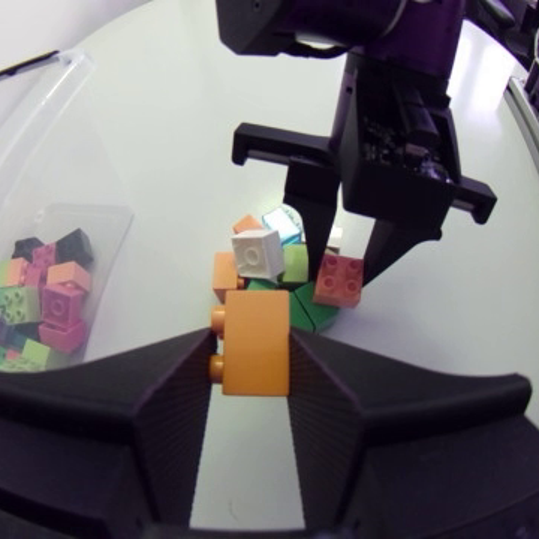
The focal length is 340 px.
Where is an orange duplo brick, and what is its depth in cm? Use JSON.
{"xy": [253, 366], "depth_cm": 9.5}
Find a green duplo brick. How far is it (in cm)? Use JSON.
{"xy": [324, 313], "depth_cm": 23.4}
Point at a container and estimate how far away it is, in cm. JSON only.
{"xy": [14, 180], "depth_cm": 15.5}
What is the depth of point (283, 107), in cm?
39.6
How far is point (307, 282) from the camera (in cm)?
24.9
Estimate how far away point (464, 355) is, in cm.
22.8
